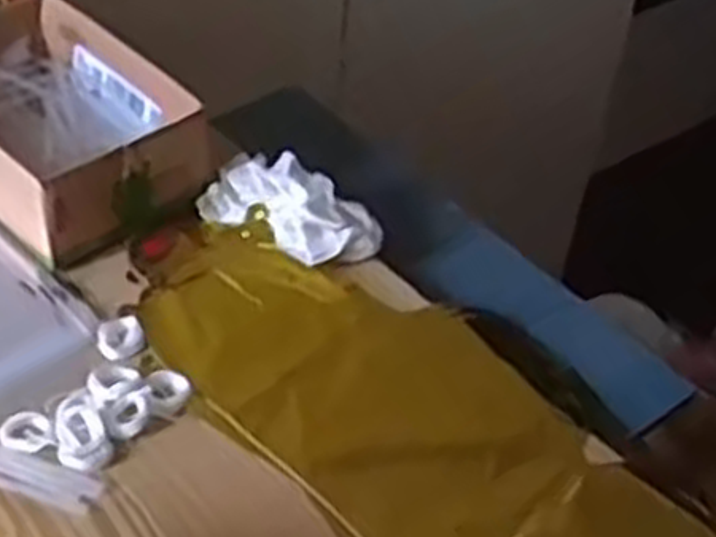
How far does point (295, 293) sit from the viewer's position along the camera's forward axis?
72.1 centimetres

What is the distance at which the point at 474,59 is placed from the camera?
5.249 ft

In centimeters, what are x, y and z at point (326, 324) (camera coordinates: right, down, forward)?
(-1.9, 3.5, 70.4)

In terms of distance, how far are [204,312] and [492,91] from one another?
1008 millimetres

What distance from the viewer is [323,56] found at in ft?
3.786

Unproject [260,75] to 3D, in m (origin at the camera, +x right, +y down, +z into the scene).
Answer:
(-0.094, -0.184, 1.124)

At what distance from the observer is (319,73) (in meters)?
1.157

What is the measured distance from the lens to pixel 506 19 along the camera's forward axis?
61.23 inches

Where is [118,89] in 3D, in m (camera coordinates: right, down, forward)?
(-0.166, -0.123, 0.809)

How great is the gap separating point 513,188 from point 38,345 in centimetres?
111.1

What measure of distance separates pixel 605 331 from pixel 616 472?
15.7cm

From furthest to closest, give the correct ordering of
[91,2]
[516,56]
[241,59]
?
[516,56] → [241,59] → [91,2]

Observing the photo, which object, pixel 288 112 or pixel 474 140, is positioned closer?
pixel 288 112

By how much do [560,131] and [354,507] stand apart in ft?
3.712

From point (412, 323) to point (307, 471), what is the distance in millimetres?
130

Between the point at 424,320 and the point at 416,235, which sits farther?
the point at 416,235

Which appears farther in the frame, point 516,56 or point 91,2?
point 516,56

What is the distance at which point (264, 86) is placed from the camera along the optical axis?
3.708 feet

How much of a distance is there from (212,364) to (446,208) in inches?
9.01

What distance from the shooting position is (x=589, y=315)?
0.767 meters

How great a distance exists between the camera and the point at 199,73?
3.595 feet

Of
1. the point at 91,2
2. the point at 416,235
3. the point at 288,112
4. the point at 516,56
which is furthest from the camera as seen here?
the point at 516,56

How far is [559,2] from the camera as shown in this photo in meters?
1.562
